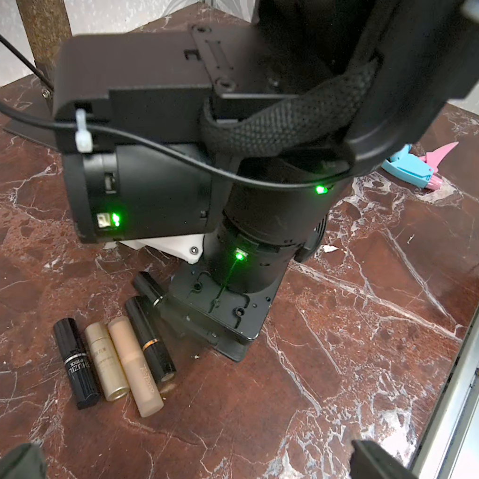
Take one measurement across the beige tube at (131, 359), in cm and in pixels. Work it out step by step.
Actual size ≈ 8.5 cm
Edge pixels: (115, 319), (153, 413)
Size in pixels = sqrt((153 - 115)^2 + (413 - 319)^2) = 101 px
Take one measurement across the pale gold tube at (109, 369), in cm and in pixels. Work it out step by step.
Actual size ≈ 6.6 cm
Edge pixels: (93, 323), (119, 398)
Size in pixels = sqrt((119 - 93)^2 + (398 - 323)^2) = 79 px
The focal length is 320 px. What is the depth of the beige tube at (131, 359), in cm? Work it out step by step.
Depth = focal length * actual size / size in pixels = 320 * 8.5 / 101 = 26.9 cm
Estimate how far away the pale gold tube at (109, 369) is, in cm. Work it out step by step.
Depth = focal length * actual size / size in pixels = 320 * 6.6 / 79 = 26.7 cm
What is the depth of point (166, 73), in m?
0.102
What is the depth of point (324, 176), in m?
0.120
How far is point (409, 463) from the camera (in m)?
0.251
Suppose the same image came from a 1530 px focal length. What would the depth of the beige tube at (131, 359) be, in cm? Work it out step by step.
Depth = focal length * actual size / size in pixels = 1530 * 8.5 / 101 = 128.8 cm
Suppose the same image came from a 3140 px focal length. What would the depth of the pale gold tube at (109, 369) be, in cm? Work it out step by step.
Depth = focal length * actual size / size in pixels = 3140 * 6.6 / 79 = 262.3 cm
